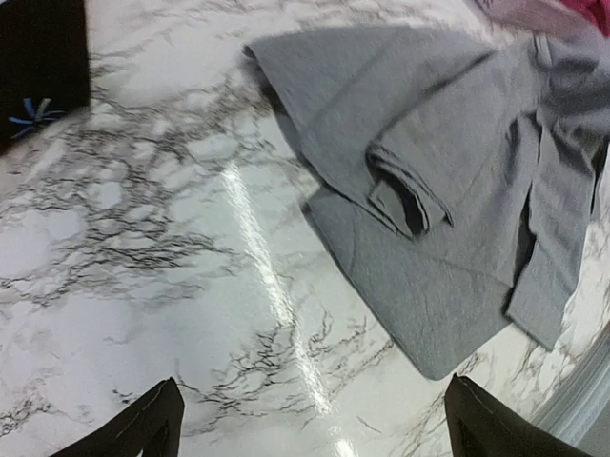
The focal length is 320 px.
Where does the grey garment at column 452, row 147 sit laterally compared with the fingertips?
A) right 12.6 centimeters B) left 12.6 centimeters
A
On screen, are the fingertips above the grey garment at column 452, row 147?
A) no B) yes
A
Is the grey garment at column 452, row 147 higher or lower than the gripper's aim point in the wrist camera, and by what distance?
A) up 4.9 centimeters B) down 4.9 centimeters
A
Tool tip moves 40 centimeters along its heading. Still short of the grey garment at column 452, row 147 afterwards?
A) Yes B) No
B
